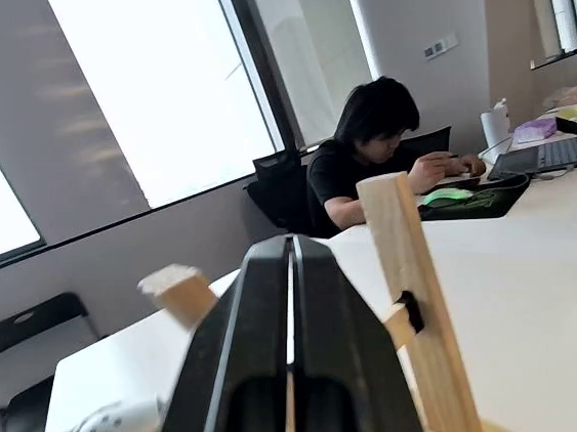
So how far away from us is pixel <533, 236> in this picture? Tell me briefly.
Looks like 0.535 metres.

Which is further into the scene, pixel <55, 399> or pixel <401, 205>? Tell me briefly.
Pixel <55, 399> sits farther back.

Find the real distance, not the image one, between pixel <14, 62> and pixel <533, 236>. Tell me briefly.
Close to 1.883 metres.

Tell me whether pixel <14, 62> is closer to the camera than pixel <427, 181>.
No.

